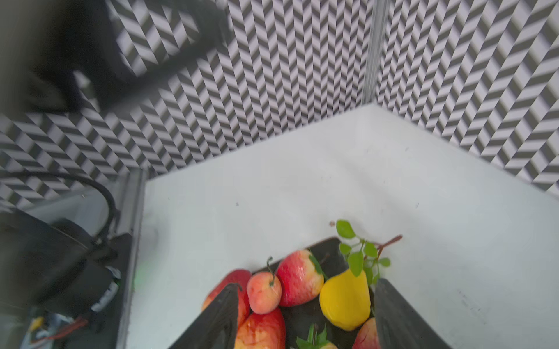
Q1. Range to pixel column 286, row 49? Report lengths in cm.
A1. around 51cm

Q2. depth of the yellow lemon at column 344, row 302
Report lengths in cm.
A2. around 21cm

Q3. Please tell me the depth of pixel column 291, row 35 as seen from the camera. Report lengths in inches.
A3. around 20in

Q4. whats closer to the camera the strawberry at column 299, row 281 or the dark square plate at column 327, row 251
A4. the strawberry

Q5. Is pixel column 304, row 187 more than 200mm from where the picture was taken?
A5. yes

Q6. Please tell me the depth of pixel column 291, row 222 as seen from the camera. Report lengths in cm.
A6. around 35cm

